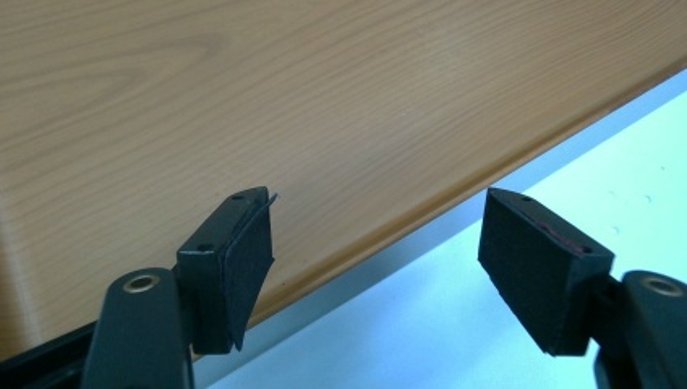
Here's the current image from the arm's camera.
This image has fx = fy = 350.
what is distance of the spot at (350, 265) to the camera
Answer in metres. Close to 0.120 meters.
What depth does the camera see the tray at (243, 104) at? Answer in metres. About 0.152 meters.
So which is further, the spot at (436, 59) or the spot at (368, 282)? Probably the spot at (436, 59).
What's the distance to the spot at (622, 315) from the camera position? Answer in metres. 0.061 meters or so.
Which is nearer in depth, the spot at (52, 153) or the spot at (268, 310)? the spot at (268, 310)
So how far away from us is the spot at (344, 47) in this picture? Answer in metres. Roughly 0.165 meters.
